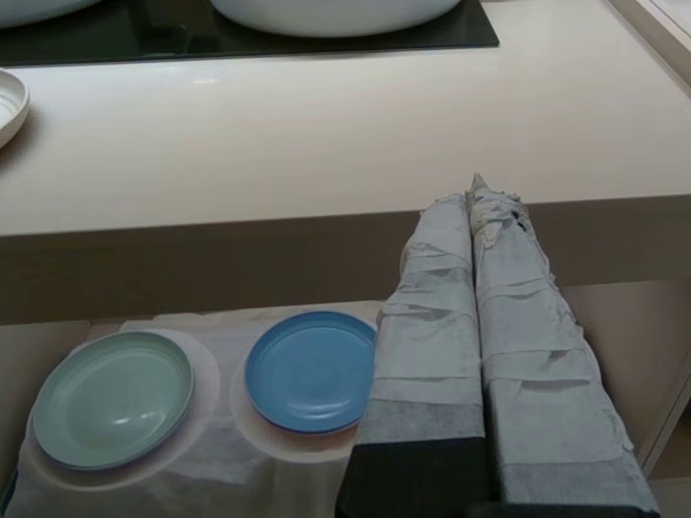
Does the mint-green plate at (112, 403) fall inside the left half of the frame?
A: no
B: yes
B
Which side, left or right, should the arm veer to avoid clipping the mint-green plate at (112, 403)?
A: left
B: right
B
